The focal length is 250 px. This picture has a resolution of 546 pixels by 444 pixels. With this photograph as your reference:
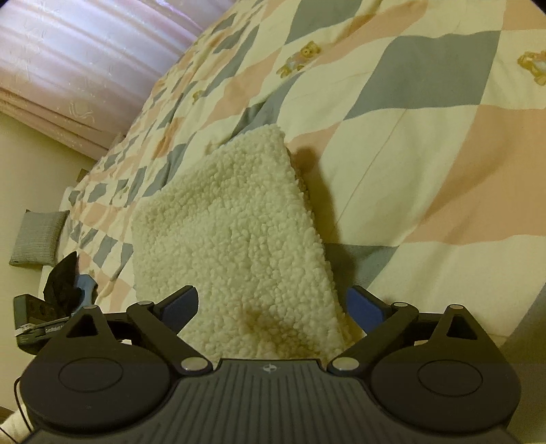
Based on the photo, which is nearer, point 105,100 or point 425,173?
point 425,173

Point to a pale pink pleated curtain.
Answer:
(78,51)

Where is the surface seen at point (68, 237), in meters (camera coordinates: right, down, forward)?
(-1.304, 0.033, 1.240)

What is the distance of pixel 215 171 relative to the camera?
23.8 centimetres

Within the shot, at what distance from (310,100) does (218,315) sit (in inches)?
10.35

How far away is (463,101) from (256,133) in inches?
7.87

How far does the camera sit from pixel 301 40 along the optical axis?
1.122ft

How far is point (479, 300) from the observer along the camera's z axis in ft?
0.365

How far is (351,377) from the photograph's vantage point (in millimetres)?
54

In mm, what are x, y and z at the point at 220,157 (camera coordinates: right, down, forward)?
(-51, -73, 240)

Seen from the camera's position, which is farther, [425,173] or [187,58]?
[187,58]

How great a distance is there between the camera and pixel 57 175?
155.4 cm

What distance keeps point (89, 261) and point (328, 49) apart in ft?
3.469

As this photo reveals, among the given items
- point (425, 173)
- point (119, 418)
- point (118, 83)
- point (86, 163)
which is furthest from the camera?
point (86, 163)

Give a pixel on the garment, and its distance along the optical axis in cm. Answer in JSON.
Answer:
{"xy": [235, 246], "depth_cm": 20.5}

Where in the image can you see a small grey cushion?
(37, 239)

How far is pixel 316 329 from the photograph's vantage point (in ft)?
0.538

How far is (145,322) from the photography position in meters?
0.076

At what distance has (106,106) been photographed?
5.142 feet

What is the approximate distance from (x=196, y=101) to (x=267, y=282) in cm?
60.5
